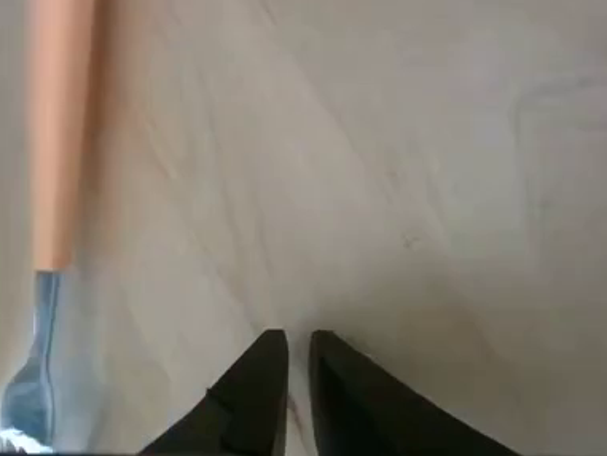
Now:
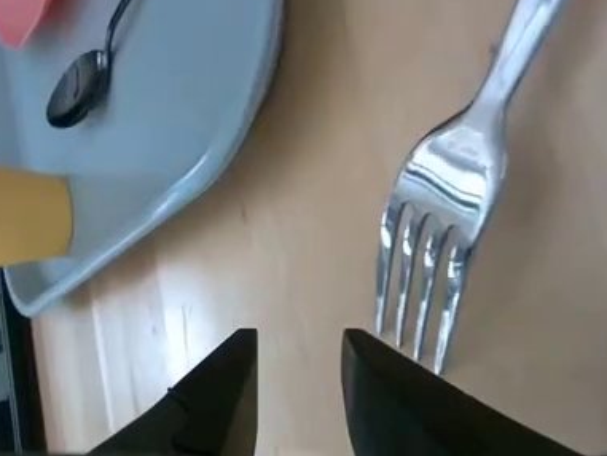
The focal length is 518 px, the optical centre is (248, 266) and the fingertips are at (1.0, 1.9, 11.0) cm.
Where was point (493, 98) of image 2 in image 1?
[40, 356]
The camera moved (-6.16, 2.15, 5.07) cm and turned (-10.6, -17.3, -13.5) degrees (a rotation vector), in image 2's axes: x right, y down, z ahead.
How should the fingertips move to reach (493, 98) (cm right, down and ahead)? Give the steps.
Same point in image 1: (40, 356)
Lens distortion: small
Without the rotation = (40, 356) rotated by (10.6, 17.3, 13.5) degrees = (204, 227)
Disparity in x = 204 - 493 = -289 px
Pixels from centre = 204 - 248 = -44 px
Depth = (focal length * move right - pixels from centre * move ahead) / disparity = (518 * (-6.16) - (-44) * 5.07) / (-289) = (-3190.88 - (-223.08)) / (-289) = -2967.8 / (-289) = 10.3 cm
Right of the camera = (x - centre x) * depth / focal length = (493 - 248) * 10.3 / 518 = 4.9 cm
Down from the camera = (y - centre y) * depth / focal length = (98 - 266) * 10.3 / 518 = -3.3 cm
Offset = (right, down, depth) - fingertips = (4.9, -3.3, 10.3) - (1.0, 1.9, 11.0) = (3.9, -5.2, -0.7) cm
Between the fingers? no
